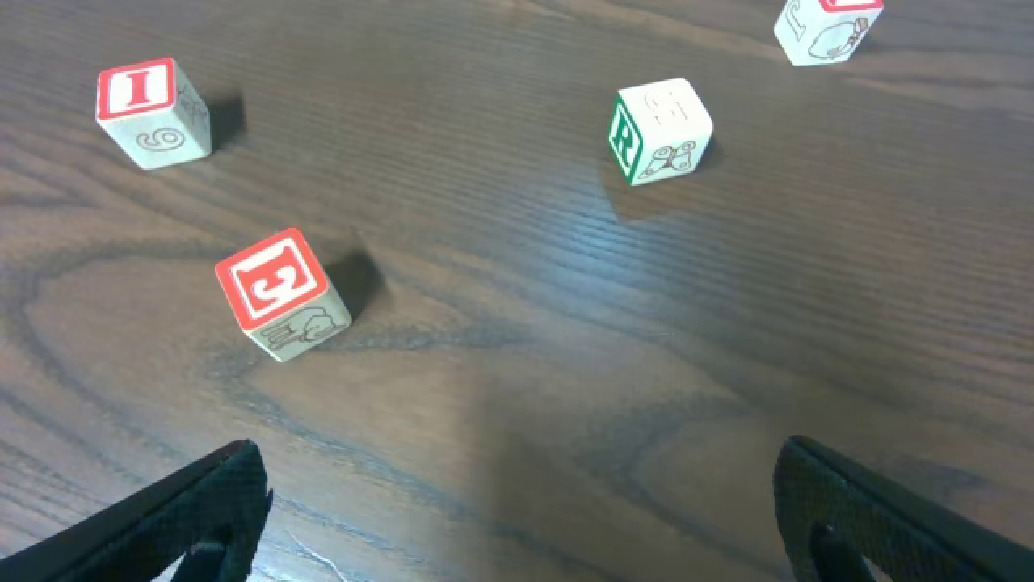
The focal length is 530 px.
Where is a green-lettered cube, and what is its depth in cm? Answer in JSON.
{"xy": [661, 131], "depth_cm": 20.6}
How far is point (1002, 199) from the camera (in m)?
0.228
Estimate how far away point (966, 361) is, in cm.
19.5
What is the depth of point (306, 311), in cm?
17.4
